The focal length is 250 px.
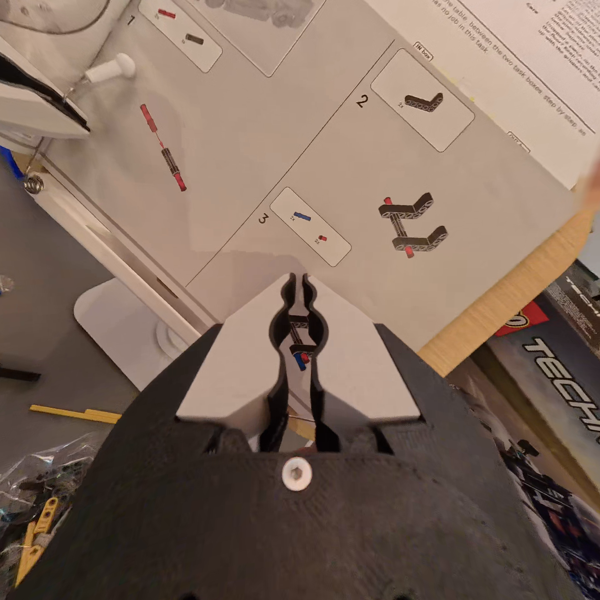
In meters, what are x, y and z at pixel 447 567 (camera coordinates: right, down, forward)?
(0.023, 0.041, 0.039)

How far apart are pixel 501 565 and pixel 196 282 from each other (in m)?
0.162

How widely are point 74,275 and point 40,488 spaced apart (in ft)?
0.696

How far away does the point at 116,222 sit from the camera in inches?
6.25

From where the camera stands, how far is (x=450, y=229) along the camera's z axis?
0.142 meters

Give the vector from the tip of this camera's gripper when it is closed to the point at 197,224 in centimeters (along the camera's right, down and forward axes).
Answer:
(-6.4, -3.2, 0.4)

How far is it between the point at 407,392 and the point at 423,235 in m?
0.106

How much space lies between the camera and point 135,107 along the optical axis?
0.152 meters

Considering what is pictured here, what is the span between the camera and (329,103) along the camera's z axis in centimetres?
14.2

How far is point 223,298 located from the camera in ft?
0.517

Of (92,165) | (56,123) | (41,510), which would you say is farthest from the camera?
(41,510)

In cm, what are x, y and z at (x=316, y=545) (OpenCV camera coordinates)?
(0.3, 4.0, 4.1)

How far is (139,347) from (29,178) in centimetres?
19.0

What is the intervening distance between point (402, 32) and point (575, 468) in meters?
0.340

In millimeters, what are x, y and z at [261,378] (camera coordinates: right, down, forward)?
(-11, 23, 73)

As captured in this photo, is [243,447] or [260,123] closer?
[243,447]

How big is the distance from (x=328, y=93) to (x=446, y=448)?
17.3 centimetres

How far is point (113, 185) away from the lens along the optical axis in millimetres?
157

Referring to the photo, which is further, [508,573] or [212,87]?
[212,87]

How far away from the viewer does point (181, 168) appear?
0.154 metres

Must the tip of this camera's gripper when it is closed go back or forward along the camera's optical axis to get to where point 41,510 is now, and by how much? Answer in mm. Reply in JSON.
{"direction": "forward", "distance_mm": 55}

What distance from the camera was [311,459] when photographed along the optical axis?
0.170 ft

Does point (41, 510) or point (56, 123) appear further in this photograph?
point (41, 510)

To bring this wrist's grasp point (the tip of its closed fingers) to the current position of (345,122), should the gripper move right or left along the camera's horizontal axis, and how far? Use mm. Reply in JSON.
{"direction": "right", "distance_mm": 25}

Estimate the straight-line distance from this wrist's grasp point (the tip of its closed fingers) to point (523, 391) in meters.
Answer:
0.226

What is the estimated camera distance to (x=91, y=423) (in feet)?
0.813

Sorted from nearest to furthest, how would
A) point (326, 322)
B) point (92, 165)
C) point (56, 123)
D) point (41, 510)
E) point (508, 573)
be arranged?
point (508, 573) < point (326, 322) < point (56, 123) < point (92, 165) < point (41, 510)
